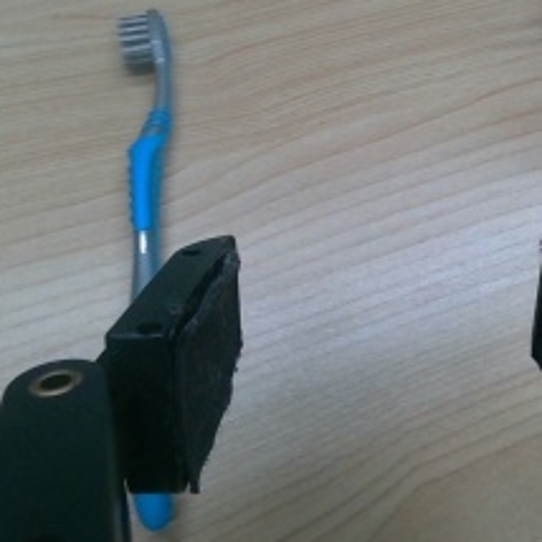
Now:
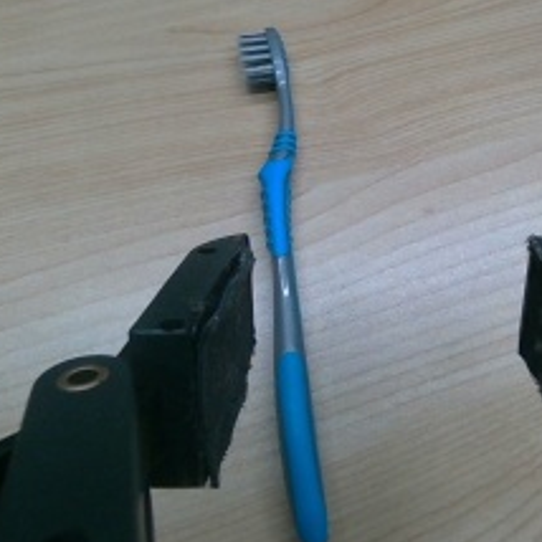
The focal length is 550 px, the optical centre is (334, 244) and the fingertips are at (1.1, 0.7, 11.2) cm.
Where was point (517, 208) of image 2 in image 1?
[398, 178]
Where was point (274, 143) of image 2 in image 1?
[147, 120]
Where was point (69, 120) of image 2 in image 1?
out of view
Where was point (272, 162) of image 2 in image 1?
[143, 139]
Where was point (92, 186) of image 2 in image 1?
out of view
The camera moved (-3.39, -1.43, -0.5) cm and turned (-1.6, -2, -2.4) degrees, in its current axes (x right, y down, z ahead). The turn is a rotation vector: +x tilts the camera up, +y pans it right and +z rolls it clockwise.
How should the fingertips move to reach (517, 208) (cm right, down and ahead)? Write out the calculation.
Same point in image 1: (398, 178)
Lens distortion: small
Without the rotation = (398, 178) rotated by (1.6, 2, 2.4) degrees = (421, 165)
Disparity in x = 421 − 517 = -96 px
Pixels from centre = 421 − 334 = 87 px
Depth = (focal length × move right − pixels from centre × move ahead) / disparity = (550 × (-3.39) − 87 × (-0.5)) / (-96) = (-1864.5 − (-43.5)) / (-96) = -1821 / (-96) = 19.0 cm
Right of the camera = (x − centre x) × depth / focal length = (517 − 334) × 19.0 / 550 = 6.3 cm
Down from the camera = (y − centre y) × depth / focal length = (208 − 244) × 19.0 / 550 = -1.2 cm
From the fingertips = (right, down, depth) − fingertips = (6.3, -1.2, 19.0) − (1.1, 0.7, 11.2) = (5.2, -1.9, 7.8) cm
Between the fingers? no
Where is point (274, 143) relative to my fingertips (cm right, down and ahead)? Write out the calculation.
Same point in image 1: (147, 120)
Lens distortion: small
Without the rotation = (147, 120) rotated by (1.6, 2, 2.4) degrees = (173, 98)
Disparity in x = 173 − 274 = -101 px
Pixels from centre = 173 − 334 = -161 px
Depth = (focal length × move right − pixels from centre × move ahead) / disparity = (550 × (-3.39) − (-161) × (-0.5)) / (-101) = (-1864.5 − 80.5) / (-101) = -1945 / (-101) = 19.3 cm
Right of the camera = (x − centre x) × depth / focal length = (274 − 334) × 19.3 / 550 = -2.1 cm
Down from the camera = (y − centre y) × depth / focal length = (143 − 244) × 19.3 / 550 = -3.5 cm
From the fingertips = (right, down, depth) − fingertips = (-2.1, -3.5, 19.3) − (1.1, 0.7, 11.2) = (-3.2, -4.2, 8.1) cm
Between the fingers? no
